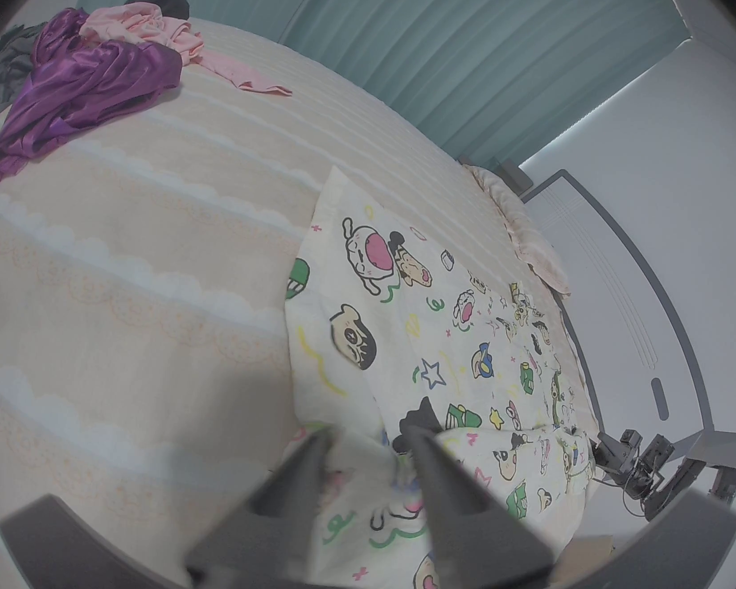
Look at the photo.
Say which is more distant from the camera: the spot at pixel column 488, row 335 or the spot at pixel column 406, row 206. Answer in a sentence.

That would be the spot at pixel column 406, row 206.

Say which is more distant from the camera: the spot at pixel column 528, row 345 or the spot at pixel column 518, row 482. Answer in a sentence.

That would be the spot at pixel column 528, row 345.

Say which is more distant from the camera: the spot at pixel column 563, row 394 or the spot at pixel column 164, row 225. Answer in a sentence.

That would be the spot at pixel column 563, row 394.

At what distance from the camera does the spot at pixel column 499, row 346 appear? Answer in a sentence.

The depth is 25.2 centimetres.

